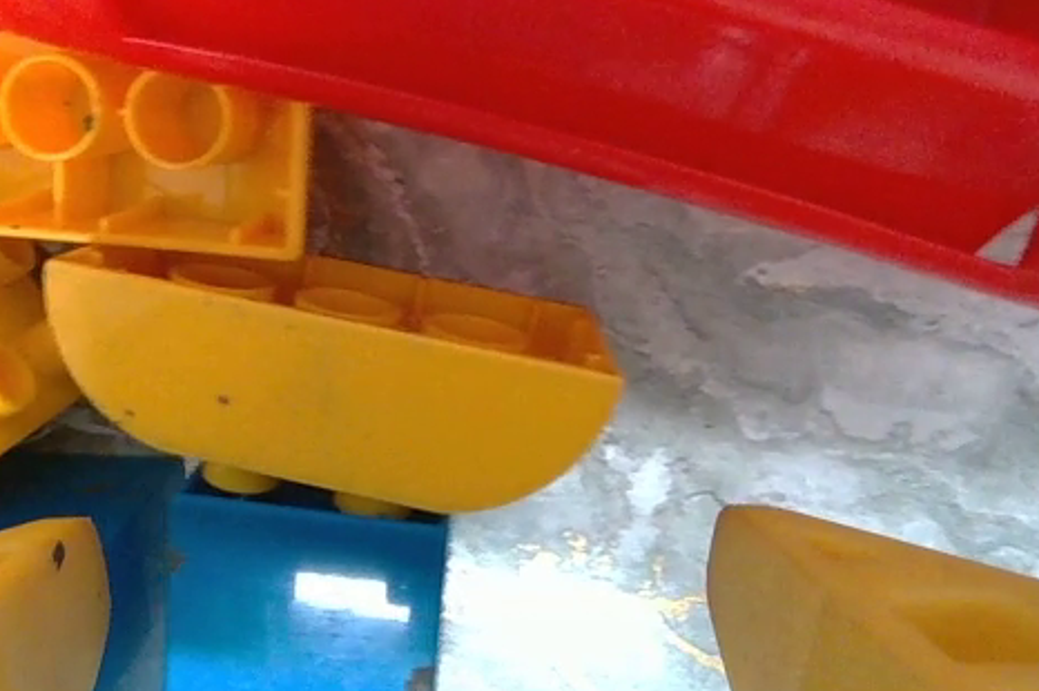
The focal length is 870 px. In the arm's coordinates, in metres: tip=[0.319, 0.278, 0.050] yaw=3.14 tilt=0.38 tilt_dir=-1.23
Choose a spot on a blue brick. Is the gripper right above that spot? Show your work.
Blue brick: pixel (306, 627)
Going straight down, the gripper lands at: (409, 548)
Offset right in the picture ≈ -0.012 m
Offset up in the picture ≈ -0.010 m
Picture right, in the arm's axes = (cos(yaw), sin(yaw)) = (cos(3.14), sin(3.14)) = (-1.000, 0.002)
Picture up, in the arm's axes = (-sin(yaw), cos(yaw)) = (-0.002, -1.000)
Move = offset right × picture right + offset up × picture up = -0.012 × (-1.000, 0.002) + (-0.010) × (-0.002, -1.000) = (0.012, 0.010) m
Goal = tip + move = (0.319, 0.278) + (0.012, 0.010) = (0.331, 0.288) m
Length of the move = √(0.012² + 0.010²) = 0.016 m
Lined up (within 0.02 m)? 0.016 < 0.02, so yes
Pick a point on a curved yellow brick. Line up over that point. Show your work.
Curved yellow brick: pixel (331, 382)
Going straight down, the gripper lands at: (409, 548)
Offset right in the picture ≈ -0.008 m
Offset up in the picture ≈ 0.019 m
Picture right, in the arm's axes = (cos(yaw), sin(yaw)) = (cos(3.14), sin(3.14)) = (-1.000, 0.002)
Picture up, in the arm's axes = (-sin(yaw), cos(yaw)) = (-0.002, -1.000)
Move = offset right × picture right + offset up × picture up = -0.008 × (-1.000, 0.002) + 0.019 × (-0.002, -1.000) = (0.008, -0.019) m
Goal = tip + move = (0.319, 0.278) + (0.008, -0.019) = (0.327, 0.259) m
Length of the move = √(0.008² + (-0.019)²) = 0.021 m
Lined up before the move (within 0.02 m)? 0.021 ≥ 0.02, so no
